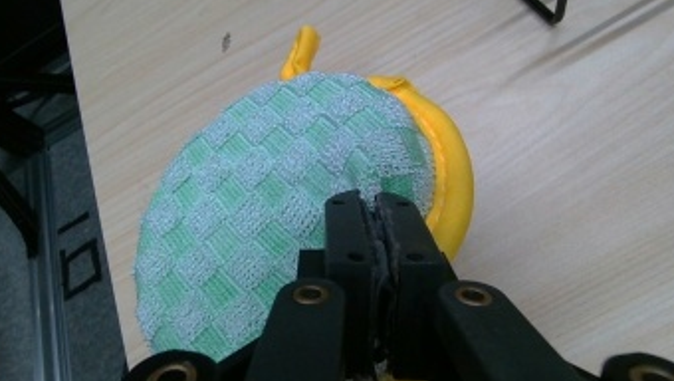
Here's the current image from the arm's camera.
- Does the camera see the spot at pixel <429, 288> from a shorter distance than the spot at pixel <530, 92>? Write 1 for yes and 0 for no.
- 1
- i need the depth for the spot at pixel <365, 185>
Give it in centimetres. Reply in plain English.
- From where the picture was taken, the spot at pixel <365, 185> is about 11.9 centimeters away.
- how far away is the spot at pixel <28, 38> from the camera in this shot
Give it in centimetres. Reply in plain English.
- Seen from the camera, the spot at pixel <28, 38> lies at a depth of 129.0 centimeters.
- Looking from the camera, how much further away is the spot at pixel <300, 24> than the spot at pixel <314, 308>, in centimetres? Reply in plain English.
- Along the optical axis, the spot at pixel <300, 24> lies beyond the spot at pixel <314, 308> by 19.5 centimeters.
